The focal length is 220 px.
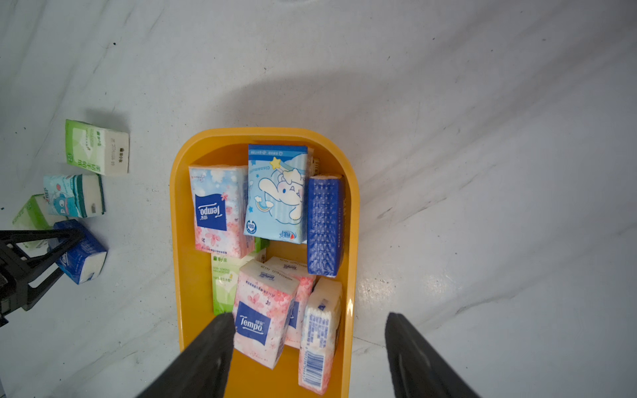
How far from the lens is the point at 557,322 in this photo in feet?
0.605

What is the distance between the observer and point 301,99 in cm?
21.8

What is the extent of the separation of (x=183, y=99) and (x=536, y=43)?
1.068 feet

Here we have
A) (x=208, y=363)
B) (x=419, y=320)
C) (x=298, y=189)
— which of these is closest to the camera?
(x=208, y=363)

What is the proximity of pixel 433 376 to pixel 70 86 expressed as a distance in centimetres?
47.1

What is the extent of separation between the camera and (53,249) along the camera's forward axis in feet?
0.932

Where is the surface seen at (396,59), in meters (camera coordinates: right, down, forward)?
(0.074, -0.111, 0.191)

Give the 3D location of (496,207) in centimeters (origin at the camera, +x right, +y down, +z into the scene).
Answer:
(15.5, 0.7, 18.6)

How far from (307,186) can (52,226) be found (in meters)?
0.400

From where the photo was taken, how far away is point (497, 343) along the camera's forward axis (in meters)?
0.199

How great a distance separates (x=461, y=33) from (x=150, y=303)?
0.449 m

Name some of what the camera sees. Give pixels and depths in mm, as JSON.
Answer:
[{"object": "yellow storage box", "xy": [176, 241], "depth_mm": 202}, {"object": "dark blue packet", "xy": [81, 255], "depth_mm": 301}]

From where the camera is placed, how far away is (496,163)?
7.15 inches

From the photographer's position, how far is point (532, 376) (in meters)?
0.194

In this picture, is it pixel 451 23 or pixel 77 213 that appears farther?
pixel 77 213

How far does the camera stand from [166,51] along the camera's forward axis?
252 millimetres

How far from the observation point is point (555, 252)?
17.9cm

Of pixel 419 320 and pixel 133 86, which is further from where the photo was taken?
pixel 133 86
